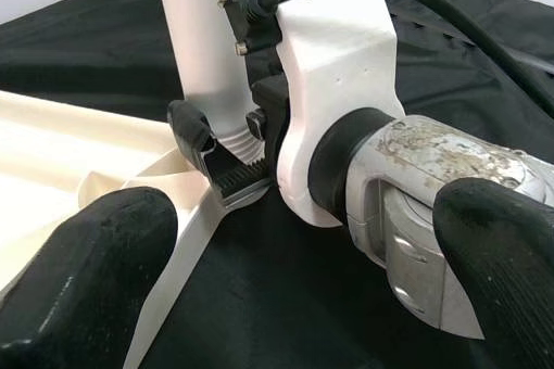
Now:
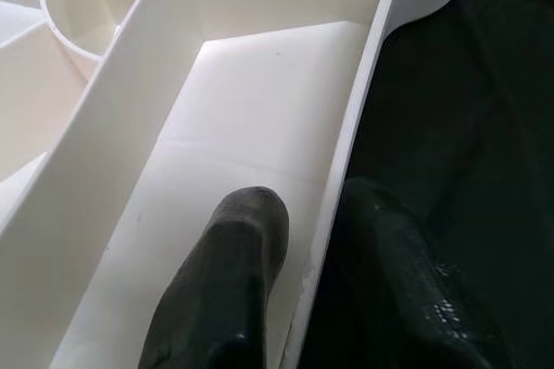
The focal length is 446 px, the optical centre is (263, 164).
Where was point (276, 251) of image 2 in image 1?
on the gripper
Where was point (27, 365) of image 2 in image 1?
out of view
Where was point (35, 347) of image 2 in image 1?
out of view
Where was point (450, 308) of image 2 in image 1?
on the gripper
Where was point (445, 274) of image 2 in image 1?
on the gripper
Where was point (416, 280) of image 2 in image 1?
on the gripper
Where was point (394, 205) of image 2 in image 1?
on the gripper
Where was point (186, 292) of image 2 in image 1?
on the gripper
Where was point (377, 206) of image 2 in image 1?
on the gripper
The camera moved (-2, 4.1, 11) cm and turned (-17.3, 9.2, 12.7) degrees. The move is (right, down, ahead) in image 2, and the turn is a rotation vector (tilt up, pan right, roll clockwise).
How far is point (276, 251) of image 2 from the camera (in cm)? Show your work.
Match in image 1: it moves with the camera, so can't triangulate
Depth by eye ~ 7.8 cm
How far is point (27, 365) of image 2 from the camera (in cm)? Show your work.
Match in image 1: out of view, so can't triangulate
Depth by eye ~ 10.6 cm
